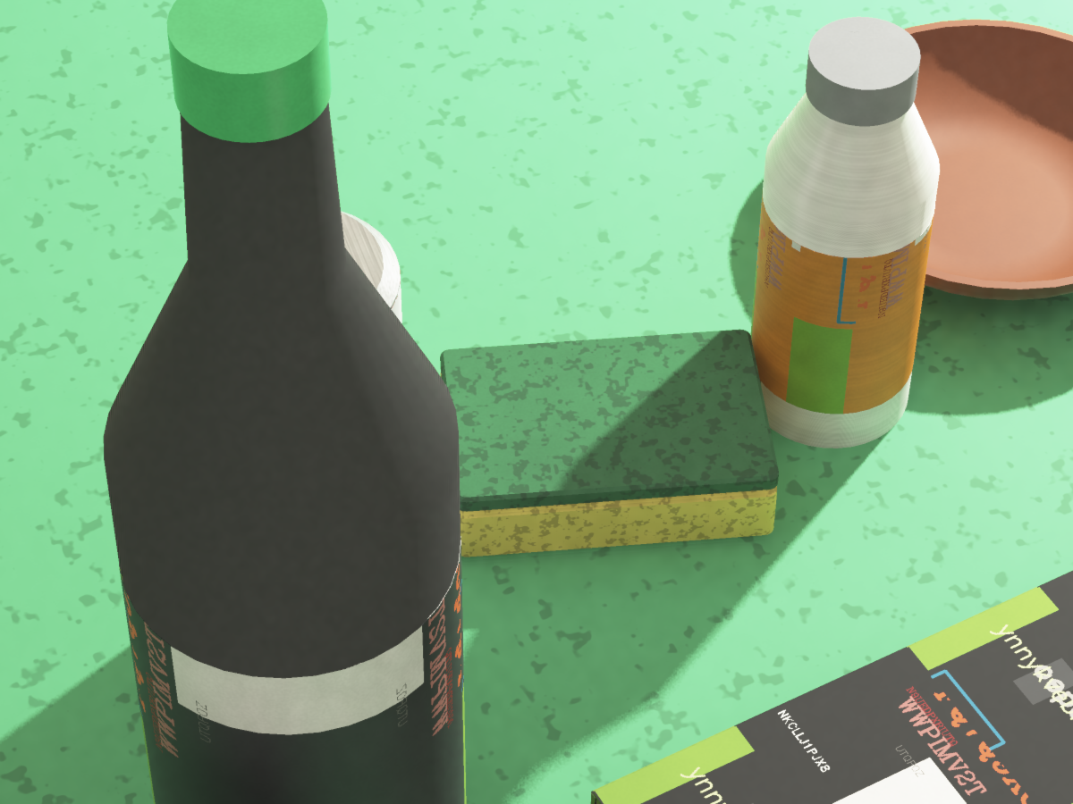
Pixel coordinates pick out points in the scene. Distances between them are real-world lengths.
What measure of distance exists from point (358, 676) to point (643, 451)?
22.1 centimetres

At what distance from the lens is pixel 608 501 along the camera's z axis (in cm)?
86.8

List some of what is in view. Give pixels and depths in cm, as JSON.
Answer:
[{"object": "bottle", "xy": [845, 240], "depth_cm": 84.7}]

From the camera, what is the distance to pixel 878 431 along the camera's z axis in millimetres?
910

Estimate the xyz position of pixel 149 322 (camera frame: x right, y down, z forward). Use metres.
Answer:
(-0.118, -0.024, 0.943)

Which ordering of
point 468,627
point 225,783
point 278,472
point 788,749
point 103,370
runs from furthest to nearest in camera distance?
point 103,370, point 468,627, point 788,749, point 225,783, point 278,472

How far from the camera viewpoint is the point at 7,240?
38.08 inches

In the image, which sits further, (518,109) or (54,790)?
(518,109)

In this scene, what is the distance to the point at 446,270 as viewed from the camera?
0.959 metres

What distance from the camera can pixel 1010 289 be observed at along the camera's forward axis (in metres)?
0.916

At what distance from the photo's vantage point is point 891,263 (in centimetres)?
85.7

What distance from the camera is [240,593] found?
0.642 meters

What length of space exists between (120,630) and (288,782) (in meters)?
0.184

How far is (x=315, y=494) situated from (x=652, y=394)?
0.885 ft

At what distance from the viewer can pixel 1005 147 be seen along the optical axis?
0.993 m

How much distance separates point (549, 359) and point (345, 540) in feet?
0.876

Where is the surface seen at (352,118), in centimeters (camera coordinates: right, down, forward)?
(-6.0, -9.3, 100.7)

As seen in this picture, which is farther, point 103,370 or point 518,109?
point 518,109
